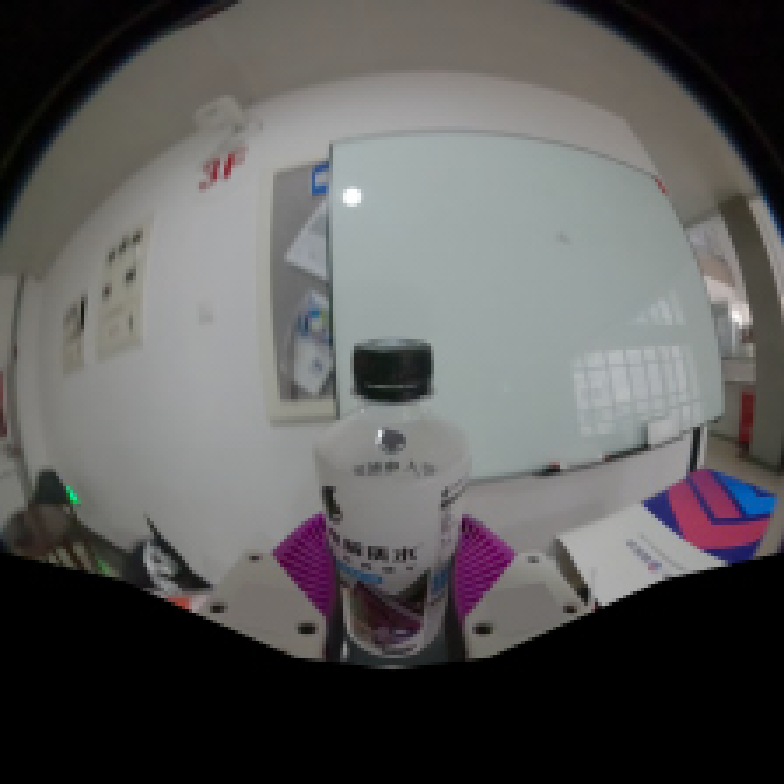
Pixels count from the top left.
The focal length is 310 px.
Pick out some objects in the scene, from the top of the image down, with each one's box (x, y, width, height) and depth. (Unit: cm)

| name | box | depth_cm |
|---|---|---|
| glass whiteboard | [329, 133, 395, 347] | 55.5 |
| grey bulletin board | [259, 161, 77, 259] | 96.3 |
| white paper sheet | [284, 200, 42, 80] | 97.0 |

